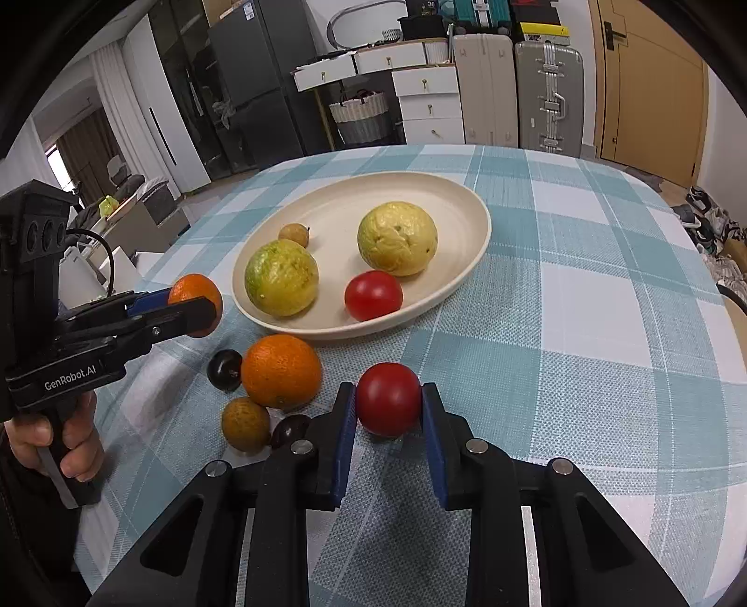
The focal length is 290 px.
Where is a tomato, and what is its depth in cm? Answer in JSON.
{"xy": [389, 399], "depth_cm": 10.8}
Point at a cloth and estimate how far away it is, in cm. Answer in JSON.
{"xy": [584, 327], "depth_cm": 14.0}
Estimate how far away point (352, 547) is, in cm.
9.6
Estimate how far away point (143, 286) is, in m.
0.301
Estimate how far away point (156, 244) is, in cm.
88.9
